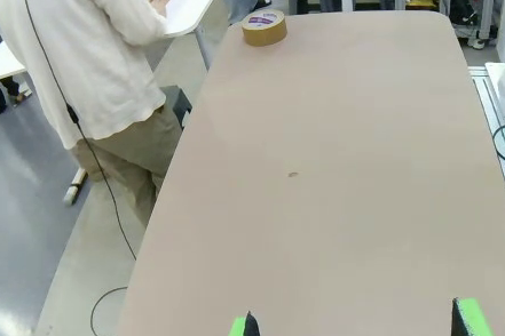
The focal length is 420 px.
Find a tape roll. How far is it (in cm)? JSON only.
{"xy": [265, 25], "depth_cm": 95.1}
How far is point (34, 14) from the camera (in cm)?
71.2
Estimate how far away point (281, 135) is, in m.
0.766
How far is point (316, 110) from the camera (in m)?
0.798
